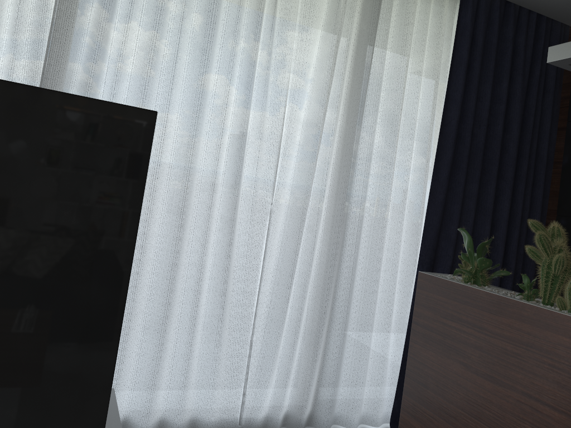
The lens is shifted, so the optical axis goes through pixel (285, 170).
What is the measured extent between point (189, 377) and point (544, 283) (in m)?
1.59

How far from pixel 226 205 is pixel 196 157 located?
277mm

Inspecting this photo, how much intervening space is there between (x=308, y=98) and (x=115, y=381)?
5.31 ft

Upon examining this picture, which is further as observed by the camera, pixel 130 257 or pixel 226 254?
pixel 226 254

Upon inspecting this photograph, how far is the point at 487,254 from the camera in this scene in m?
2.90

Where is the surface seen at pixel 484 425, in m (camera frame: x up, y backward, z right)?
(-0.79, -1.53, 0.62)

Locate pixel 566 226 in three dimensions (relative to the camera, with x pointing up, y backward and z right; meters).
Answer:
(-0.35, -3.03, 1.73)

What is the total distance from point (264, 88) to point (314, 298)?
1.12m

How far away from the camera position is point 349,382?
2654 millimetres

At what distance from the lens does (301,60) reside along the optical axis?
8.26ft

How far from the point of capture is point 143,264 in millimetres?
2201

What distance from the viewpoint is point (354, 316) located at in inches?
106

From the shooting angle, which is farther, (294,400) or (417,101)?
(417,101)

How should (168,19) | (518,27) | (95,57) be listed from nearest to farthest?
(95,57)
(168,19)
(518,27)

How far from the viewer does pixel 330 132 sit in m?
2.59

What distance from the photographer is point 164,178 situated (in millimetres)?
2282

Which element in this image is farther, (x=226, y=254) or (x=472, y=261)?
(x=226, y=254)

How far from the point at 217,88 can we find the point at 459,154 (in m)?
1.47

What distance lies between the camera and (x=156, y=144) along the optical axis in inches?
87.9

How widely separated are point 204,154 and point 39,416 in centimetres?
159

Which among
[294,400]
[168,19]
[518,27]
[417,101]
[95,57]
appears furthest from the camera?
[518,27]

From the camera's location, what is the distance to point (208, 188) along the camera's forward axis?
233cm

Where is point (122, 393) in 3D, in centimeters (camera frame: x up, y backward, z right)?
(-99, -219, -72)
